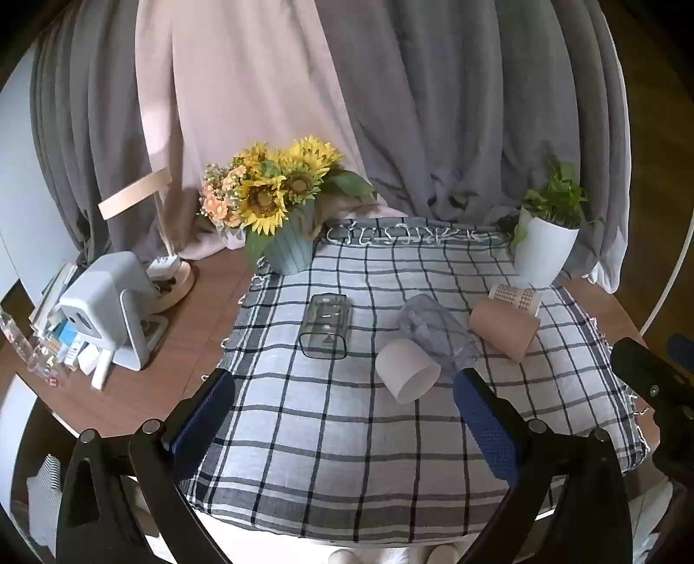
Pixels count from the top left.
deeper object, the wooden table at (191, 330) vs the tan paper cup at (502, 330) = the wooden table
sensor-to-sunflower vase at (288, 251) distance = 51.8 cm
greater camera distance (the checked cloth at (338, 438), the white plant pot at (545, 251)) = the white plant pot
farther item, the patterned paper cup at (516, 296) vs the white cup at (405, 368) = the patterned paper cup
true distance the patterned paper cup at (516, 296) to the white cup at (405, 368) = 24.1 cm
depth to the spot at (491, 132) = 39.6 cm
extra camera distance the spot at (331, 248) compared to the spot at (476, 411) = 54.7 cm
